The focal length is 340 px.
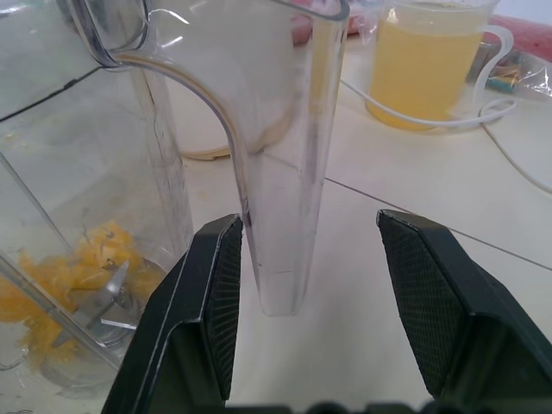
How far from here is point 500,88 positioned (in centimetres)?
36.9

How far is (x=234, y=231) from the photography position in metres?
0.087

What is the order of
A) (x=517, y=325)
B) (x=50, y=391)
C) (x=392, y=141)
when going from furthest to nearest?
1. (x=392, y=141)
2. (x=50, y=391)
3. (x=517, y=325)

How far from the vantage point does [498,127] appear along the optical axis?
33.1 centimetres

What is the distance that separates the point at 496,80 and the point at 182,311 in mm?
427

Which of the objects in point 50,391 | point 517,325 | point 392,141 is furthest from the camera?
point 392,141

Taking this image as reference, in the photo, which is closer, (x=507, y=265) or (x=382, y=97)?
(x=507, y=265)

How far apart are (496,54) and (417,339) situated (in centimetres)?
38.5

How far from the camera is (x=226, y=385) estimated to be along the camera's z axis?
0.070 meters

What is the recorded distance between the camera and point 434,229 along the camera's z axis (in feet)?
0.252

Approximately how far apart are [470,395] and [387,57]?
308 mm

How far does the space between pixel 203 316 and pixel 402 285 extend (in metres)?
0.050

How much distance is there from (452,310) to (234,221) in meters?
0.052

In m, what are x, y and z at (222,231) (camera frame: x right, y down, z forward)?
(-0.012, 0.005, 0.080)

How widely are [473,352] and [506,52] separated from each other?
0.397 meters

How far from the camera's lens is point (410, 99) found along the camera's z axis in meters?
0.318

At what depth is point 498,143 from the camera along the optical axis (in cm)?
31.4

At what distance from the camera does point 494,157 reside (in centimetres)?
30.2

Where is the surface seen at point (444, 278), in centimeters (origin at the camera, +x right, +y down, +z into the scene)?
(3.2, 1.3, 6.4)

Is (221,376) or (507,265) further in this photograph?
(507,265)

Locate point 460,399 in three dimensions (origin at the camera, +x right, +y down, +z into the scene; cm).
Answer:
(3.5, 3.6, 6.5)

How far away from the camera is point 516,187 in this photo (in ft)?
0.905

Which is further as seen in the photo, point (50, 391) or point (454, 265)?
point (50, 391)
